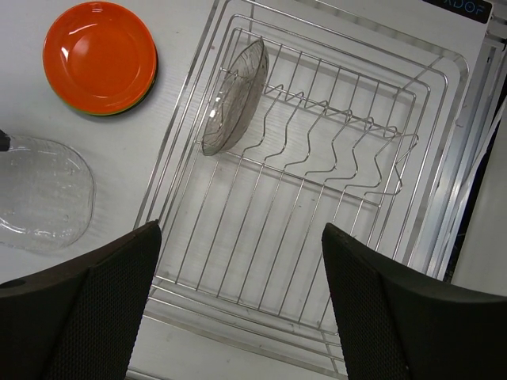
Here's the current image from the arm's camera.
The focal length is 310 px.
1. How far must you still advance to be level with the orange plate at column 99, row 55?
The orange plate is 34.4 centimeters ahead.
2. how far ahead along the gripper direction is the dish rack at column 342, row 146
Approximately 26.8 centimeters.
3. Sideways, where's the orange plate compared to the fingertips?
21.4 centimeters to the left, more or less.
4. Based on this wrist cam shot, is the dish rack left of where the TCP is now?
No
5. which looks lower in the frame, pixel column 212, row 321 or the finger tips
Pixel column 212, row 321 is lower in the frame.
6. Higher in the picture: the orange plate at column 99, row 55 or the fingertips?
In the picture, the orange plate at column 99, row 55 appears higher than the fingertips.
